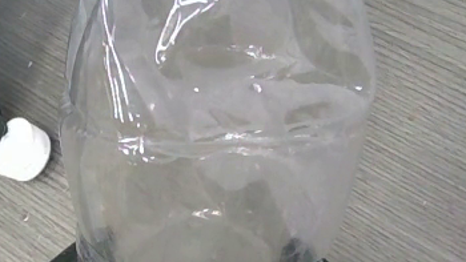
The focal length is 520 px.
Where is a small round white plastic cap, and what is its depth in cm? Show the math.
Position in the image: (21, 154)
Edges: (6, 176), (37, 126)
Size in pixels = √((37 - 6)² + (176 - 126)²) = 59 px
Actual size ≈ 3.0 cm
Depth = focal length × actual size / size in pixels = 520 × 3.0 / 59 = 26.4 cm
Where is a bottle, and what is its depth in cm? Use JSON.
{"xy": [223, 65], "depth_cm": 14.6}
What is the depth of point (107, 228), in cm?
13.0
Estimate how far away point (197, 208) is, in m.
0.128
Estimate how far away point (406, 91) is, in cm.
24.9
